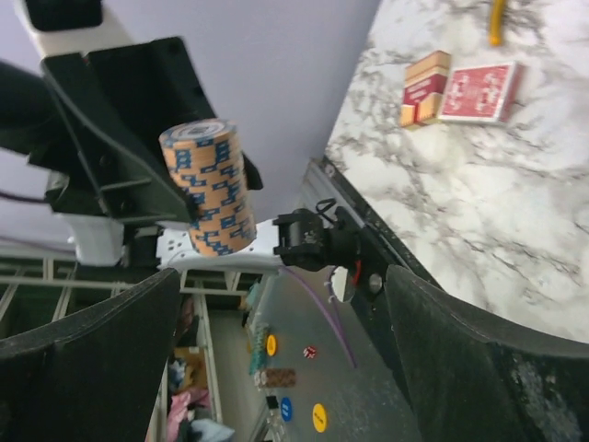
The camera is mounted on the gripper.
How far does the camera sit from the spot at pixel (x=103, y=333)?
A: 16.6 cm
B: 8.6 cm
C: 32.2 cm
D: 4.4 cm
B
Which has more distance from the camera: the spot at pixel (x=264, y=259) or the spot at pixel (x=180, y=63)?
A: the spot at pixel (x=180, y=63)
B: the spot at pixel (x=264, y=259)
B
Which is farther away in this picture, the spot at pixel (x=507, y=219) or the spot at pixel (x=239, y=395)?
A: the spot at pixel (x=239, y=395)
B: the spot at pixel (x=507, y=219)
A
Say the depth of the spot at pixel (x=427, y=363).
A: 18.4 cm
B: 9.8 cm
B
